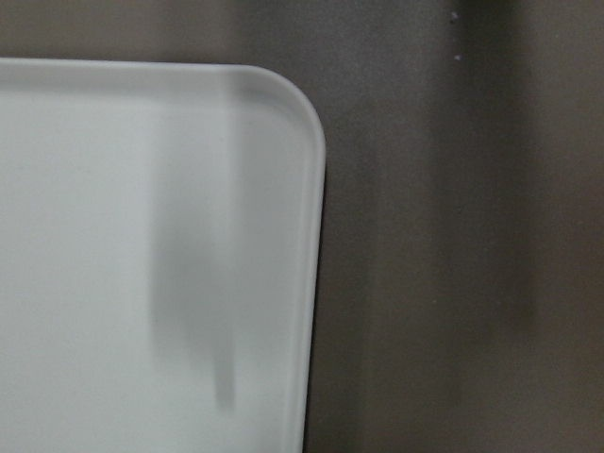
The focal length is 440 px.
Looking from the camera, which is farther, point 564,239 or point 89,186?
point 89,186

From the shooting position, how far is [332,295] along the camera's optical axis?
0.572 ft

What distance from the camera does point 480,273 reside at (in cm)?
16.7

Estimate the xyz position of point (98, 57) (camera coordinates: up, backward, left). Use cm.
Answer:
(7.3, -19.0, 8.9)

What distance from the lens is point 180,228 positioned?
0.598ft

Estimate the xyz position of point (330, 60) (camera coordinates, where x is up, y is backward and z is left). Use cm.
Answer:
(6.7, -17.7, -1.1)

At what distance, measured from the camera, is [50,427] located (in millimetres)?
186

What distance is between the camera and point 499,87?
0.552 ft

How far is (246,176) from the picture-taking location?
0.18m

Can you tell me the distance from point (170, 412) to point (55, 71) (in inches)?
6.15

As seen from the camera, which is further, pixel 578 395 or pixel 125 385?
pixel 125 385

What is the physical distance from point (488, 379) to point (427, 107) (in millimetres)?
107

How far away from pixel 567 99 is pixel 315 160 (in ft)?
0.32

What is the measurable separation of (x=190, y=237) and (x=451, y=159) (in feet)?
0.36

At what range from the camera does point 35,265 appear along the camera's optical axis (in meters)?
0.19

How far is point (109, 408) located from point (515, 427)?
6.40 inches

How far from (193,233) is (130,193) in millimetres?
33

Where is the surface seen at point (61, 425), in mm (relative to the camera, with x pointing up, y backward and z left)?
(-86, -186, 103)

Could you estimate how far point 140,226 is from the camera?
0.18 meters

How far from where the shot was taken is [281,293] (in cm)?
17.5
